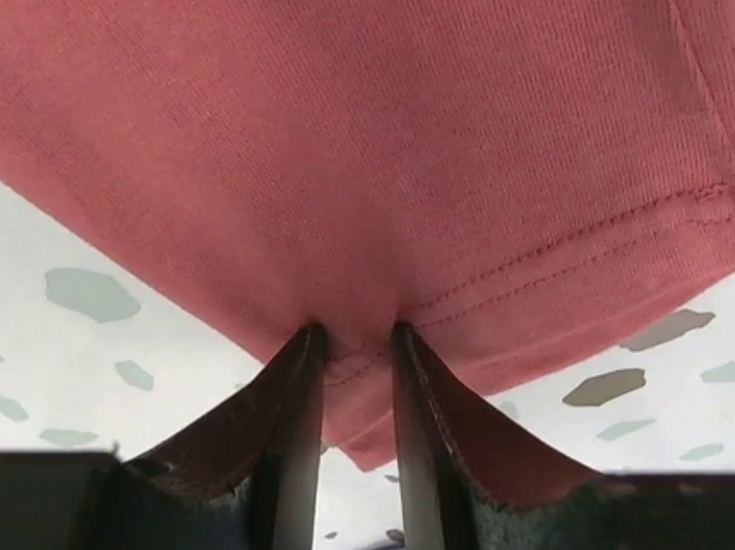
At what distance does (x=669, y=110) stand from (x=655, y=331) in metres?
0.060

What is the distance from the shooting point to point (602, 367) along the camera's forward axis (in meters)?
0.162

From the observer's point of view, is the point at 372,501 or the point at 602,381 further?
the point at 372,501

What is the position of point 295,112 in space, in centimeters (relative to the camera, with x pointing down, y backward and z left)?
(-2.7, -11.0, 1.2)

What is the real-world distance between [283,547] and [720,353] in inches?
4.53

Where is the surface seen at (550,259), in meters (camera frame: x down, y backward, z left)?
(-0.003, -0.130, -0.035)

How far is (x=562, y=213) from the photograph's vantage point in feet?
0.407

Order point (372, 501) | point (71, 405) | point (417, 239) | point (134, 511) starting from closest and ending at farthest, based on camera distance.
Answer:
point (134, 511)
point (417, 239)
point (71, 405)
point (372, 501)

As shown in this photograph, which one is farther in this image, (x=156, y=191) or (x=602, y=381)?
(x=602, y=381)

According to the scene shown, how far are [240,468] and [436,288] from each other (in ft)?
0.230

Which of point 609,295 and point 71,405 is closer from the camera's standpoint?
point 609,295

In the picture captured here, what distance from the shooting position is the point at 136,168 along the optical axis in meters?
0.118

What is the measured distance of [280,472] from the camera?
94 mm

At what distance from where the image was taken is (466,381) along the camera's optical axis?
154mm

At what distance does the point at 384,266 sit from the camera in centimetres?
13.2

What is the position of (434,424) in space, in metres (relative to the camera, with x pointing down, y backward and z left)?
(0.021, -0.094, -0.009)

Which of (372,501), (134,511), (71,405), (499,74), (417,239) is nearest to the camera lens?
(134,511)

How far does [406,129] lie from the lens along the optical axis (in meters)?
0.113

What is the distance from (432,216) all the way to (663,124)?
0.139 feet

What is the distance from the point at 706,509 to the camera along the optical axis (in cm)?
3.3

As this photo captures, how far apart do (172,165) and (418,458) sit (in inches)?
2.56

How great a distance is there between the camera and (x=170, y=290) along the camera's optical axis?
13.7 cm
